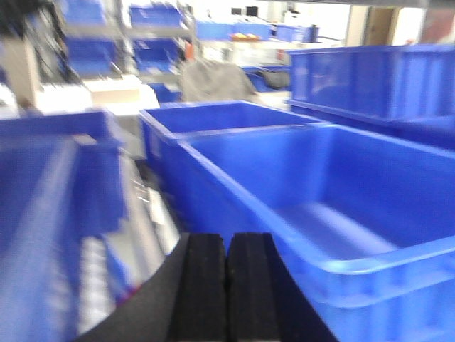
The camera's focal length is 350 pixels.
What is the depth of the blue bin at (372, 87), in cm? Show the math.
Real size ~ 16.0 cm
Edges: (371, 46), (373, 116)
Apparent size = sqrt((373 - 371)**2 + (116 - 46)**2) = 70 px
Depth = focal length * real size / apparent size = 350 * 16.0 / 70 = 80.0 cm
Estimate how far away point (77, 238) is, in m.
0.58
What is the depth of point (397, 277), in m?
0.24
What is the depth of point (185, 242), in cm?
10.9
